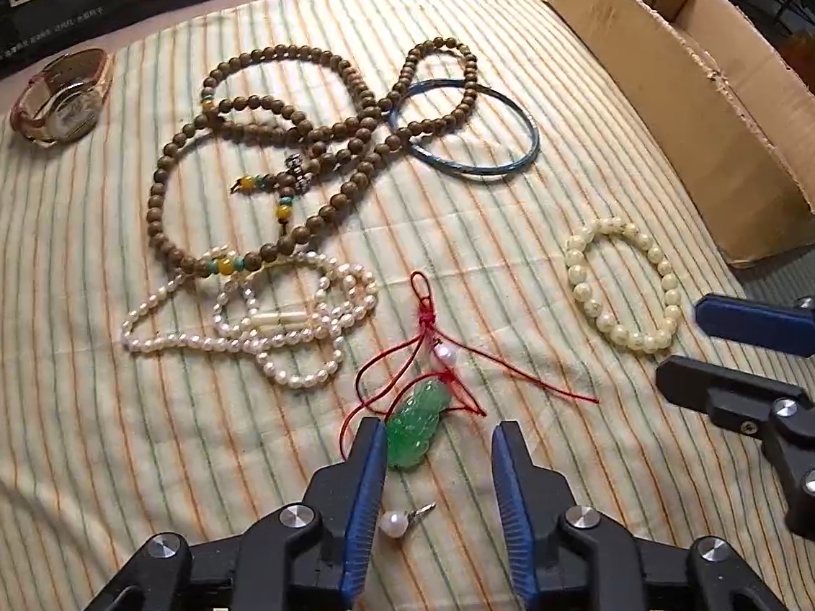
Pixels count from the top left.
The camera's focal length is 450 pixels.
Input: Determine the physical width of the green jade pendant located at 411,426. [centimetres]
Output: My estimate is 1.4 centimetres.
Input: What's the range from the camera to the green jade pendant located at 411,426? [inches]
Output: It's about 5.2 inches away.
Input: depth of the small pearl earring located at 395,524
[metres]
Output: Depth: 0.120 metres.
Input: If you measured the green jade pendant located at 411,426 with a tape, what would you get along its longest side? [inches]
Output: It's about 1.2 inches long.
